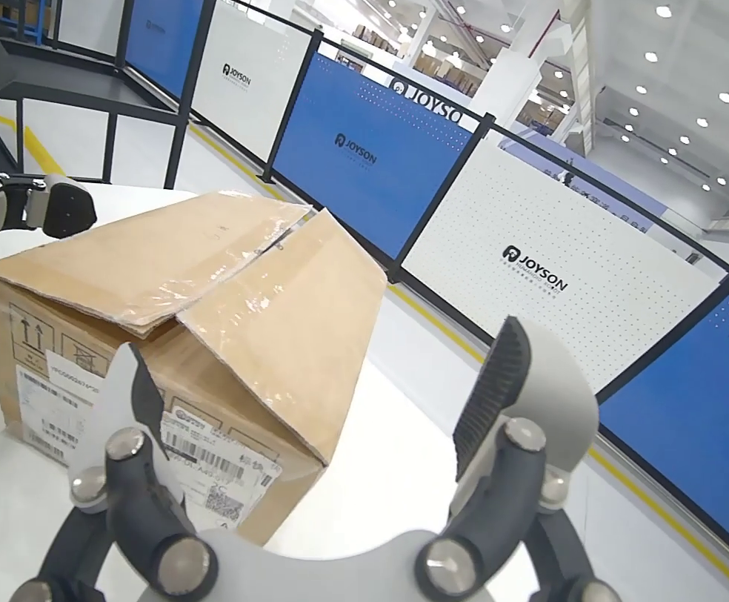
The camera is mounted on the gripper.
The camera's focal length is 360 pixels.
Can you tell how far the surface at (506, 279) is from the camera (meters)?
From the viewpoint of this photo, the surface at (506, 279) is 2.360 m away.
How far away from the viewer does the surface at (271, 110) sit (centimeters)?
The camera is separated from the surface at (271, 110) by 289.4 cm.
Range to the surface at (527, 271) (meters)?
From the lens, the surface at (527, 271) is about 2.289 m away.
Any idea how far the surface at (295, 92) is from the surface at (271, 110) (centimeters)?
The distance separating the surface at (295, 92) and the surface at (271, 110) is roughly 25.8 cm.
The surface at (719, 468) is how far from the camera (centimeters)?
The estimated depth of the surface at (719, 468) from the camera is 197.2 cm.
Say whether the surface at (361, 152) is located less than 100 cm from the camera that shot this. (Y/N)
N.
